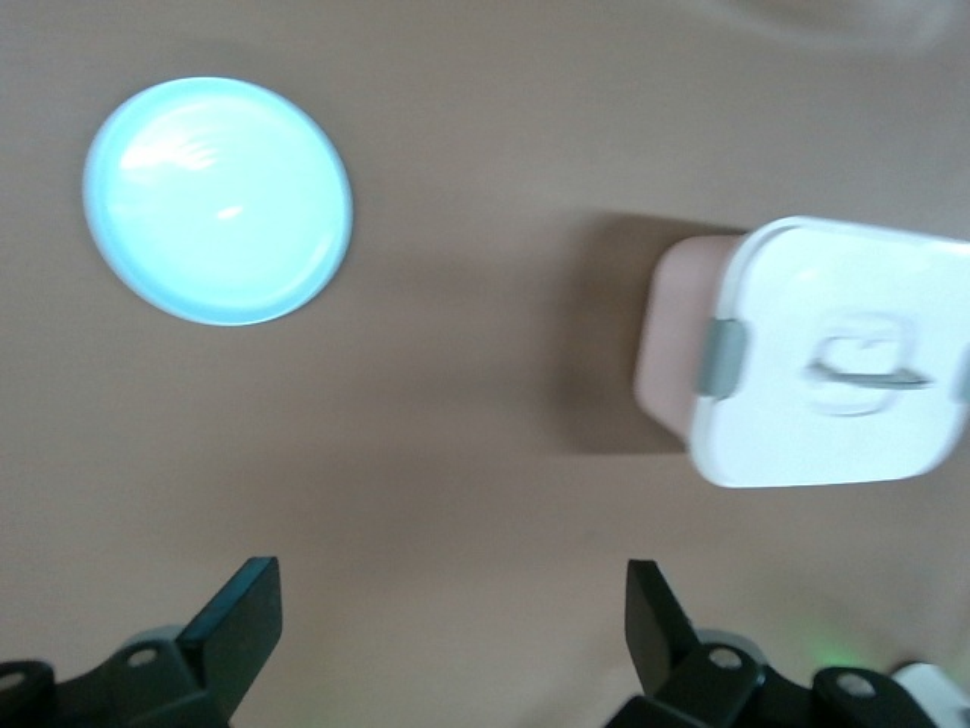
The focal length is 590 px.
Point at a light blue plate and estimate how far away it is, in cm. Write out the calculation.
Position in the image: (220, 211)
Edges: (217, 78), (217, 323)
Apparent size = 323 − 78 = 245 px
Physical size ≈ 18.7 cm
Depth = focal length × physical size ÷ apparent size = 590 × 18.7 ÷ 245 = 45.0 cm
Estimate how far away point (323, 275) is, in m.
0.50
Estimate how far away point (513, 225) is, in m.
0.55
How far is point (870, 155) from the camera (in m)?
0.67
